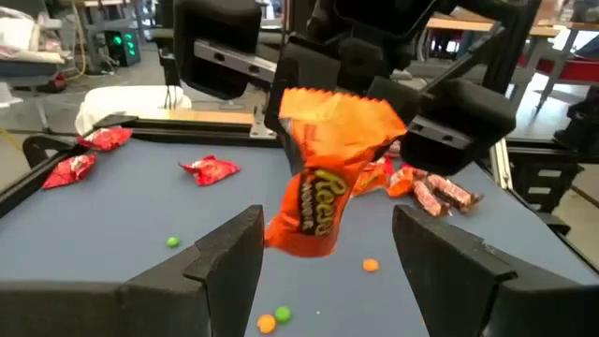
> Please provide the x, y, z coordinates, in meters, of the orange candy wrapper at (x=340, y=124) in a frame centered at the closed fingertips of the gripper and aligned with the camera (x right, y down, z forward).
(0.002, -0.033, -0.015)
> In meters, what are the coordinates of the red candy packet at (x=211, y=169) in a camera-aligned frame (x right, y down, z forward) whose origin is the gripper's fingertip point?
(-0.154, -0.021, 0.369)
